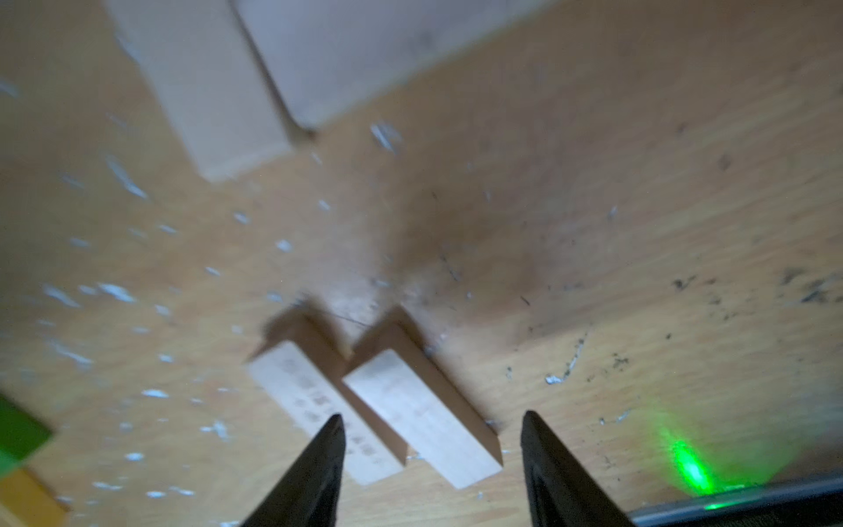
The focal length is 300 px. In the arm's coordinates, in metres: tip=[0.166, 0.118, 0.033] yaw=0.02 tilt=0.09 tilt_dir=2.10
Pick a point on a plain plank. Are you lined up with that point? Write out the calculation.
Plain plank: pixel (424, 424)
Spot straight below the gripper: (426, 401)
Error right in the image: about 0.000 m
Error up in the image: about -0.011 m
Image right, in the arm's axes = (cos(yaw), sin(yaw)) = (cos(0.02), sin(0.02)) = (1.000, 0.020)
Image up, in the arm's axes = (-sin(yaw), cos(yaw)) = (-0.020, 1.000)
Move = error right * image right + error up * image up = 0.000 * (1.000, 0.020) + (-0.011) * (-0.020, 1.000) = (0.000, -0.011) m
Target = tip + move = (0.166, 0.118) + (0.000, -0.011) = (0.166, 0.107) m
Length of the move = sqrt(0.000^2 + (-0.011)^2) = 0.011 m
Lined up (within 0.02 m)? 0.011 < 0.02, so yes
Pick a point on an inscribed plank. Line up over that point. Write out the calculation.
Inscribed plank: pixel (309, 402)
Spot straight below the gripper: (426, 401)
Error right in the image: about -0.043 m
Error up in the image: about -0.003 m
Image right, in the arm's axes = (cos(yaw), sin(yaw)) = (cos(0.02), sin(0.02)) = (1.000, 0.020)
Image up, in the arm's axes = (-sin(yaw), cos(yaw)) = (-0.020, 1.000)
Move = error right * image right + error up * image up = -0.043 * (1.000, 0.020) + (-0.003) * (-0.020, 1.000) = (-0.043, -0.004) m
Target = tip + move = (0.166, 0.118) + (-0.043, -0.004) = (0.123, 0.114) m
Length of the move = sqrt((-0.043)^2 + (-0.004)^2) = 0.043 m
Lined up before moving (within 0.02 m)? 0.043 >= 0.02, so no
